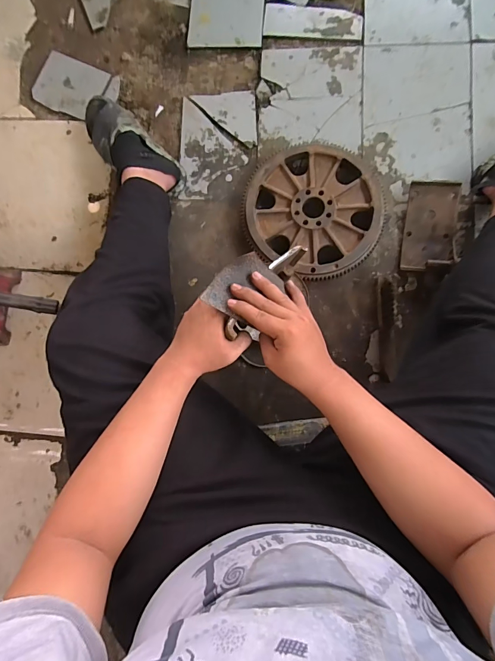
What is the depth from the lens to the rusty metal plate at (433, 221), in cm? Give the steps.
Edges: (432, 182), (422, 271)
True size parallel to the image plane ≈ 20.5 cm
Size in the image = √((432 - 422)² + (271 - 182)²) = 90 px
Focal length ≈ 350 px
Distance = focal length · true size / size in the image = 350 · 20.5 / 90 = 79.7 cm
